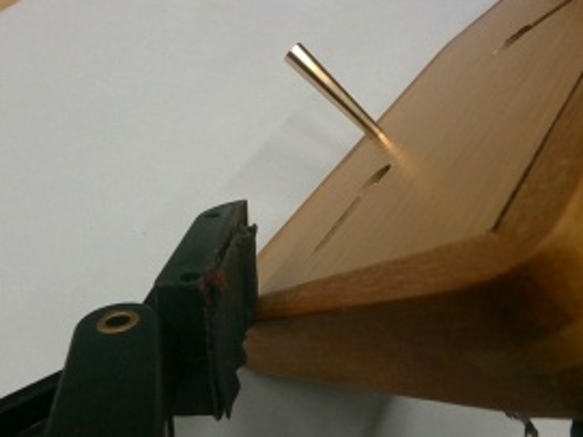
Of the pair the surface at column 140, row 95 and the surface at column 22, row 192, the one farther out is the surface at column 140, row 95.
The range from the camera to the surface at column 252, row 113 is 220 mm.
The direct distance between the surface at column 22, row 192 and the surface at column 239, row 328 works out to 157 mm.
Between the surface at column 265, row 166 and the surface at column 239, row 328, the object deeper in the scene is the surface at column 265, row 166.
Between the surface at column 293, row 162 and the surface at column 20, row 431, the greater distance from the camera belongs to the surface at column 293, row 162.
